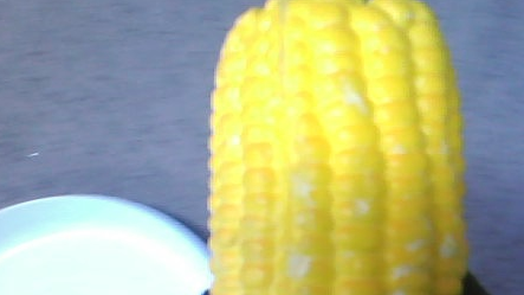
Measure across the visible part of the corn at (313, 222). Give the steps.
Physical size ≈ 4.6 cm
Endpoints: (209, 222), (463, 222)
Size in the image = 463 - 209 = 254 px
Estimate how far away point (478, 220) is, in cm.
30.4
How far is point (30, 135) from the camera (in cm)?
32.6
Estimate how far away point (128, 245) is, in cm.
28.9
